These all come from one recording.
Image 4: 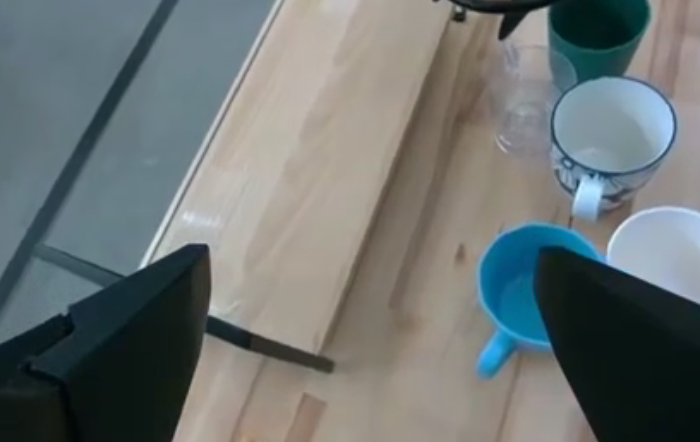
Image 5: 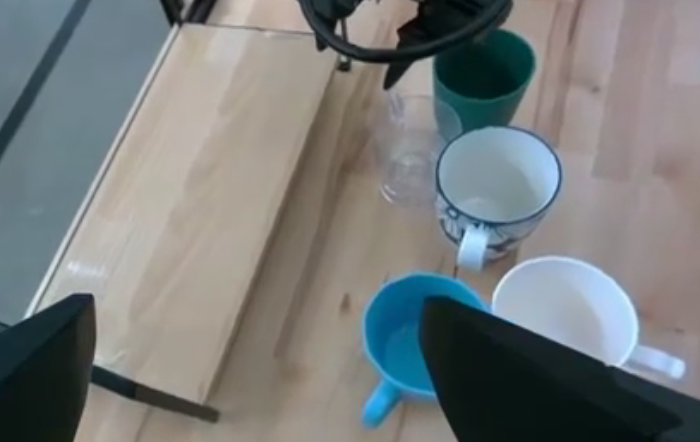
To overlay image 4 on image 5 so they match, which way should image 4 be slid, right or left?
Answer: Left
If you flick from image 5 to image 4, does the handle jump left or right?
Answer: Right
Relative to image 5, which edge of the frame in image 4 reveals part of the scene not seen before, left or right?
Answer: Left
